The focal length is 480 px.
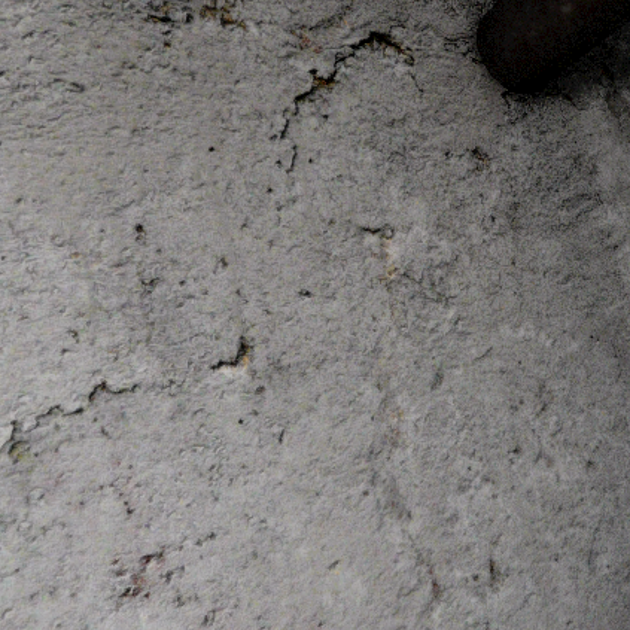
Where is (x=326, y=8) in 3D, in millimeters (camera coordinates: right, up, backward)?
(64, 1680, -2630)

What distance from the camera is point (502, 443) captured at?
8.53ft

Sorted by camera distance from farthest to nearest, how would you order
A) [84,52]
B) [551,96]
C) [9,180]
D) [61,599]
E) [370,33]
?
1. [551,96]
2. [370,33]
3. [84,52]
4. [9,180]
5. [61,599]

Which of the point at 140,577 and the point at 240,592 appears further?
the point at 240,592

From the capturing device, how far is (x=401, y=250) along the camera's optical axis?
256 cm

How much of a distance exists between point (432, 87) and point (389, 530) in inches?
96.9

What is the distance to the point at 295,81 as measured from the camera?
2.49m

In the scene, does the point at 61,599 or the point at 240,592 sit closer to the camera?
the point at 61,599

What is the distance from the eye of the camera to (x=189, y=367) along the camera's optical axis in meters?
2.07

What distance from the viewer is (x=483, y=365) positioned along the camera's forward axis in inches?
104

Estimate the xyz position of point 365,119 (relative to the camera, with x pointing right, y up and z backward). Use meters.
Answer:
(0.27, 1.06, -2.61)

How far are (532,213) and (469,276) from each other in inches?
26.3

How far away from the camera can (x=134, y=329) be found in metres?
2.02

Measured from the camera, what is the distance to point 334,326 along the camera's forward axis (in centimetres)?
235

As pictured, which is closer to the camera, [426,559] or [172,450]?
[172,450]

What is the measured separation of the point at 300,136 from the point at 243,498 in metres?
1.77

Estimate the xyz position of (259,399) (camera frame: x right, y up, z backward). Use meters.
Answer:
(-0.25, -0.39, -2.16)

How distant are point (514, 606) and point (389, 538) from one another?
0.84 metres

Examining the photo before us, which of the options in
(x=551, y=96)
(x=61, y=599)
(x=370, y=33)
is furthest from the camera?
(x=551, y=96)

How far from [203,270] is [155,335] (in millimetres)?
361

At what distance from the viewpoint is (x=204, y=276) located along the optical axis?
216cm

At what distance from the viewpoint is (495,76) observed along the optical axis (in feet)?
9.82

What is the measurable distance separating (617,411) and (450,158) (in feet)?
6.14
